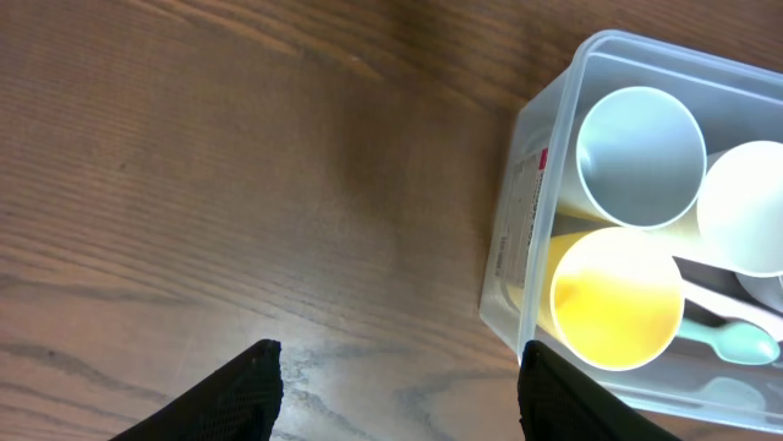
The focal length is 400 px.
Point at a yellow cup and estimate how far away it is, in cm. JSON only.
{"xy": [613, 300], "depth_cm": 24.6}
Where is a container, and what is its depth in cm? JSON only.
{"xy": [738, 115], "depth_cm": 23.1}
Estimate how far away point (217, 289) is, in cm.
26.9
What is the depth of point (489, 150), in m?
0.293
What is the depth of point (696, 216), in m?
0.216
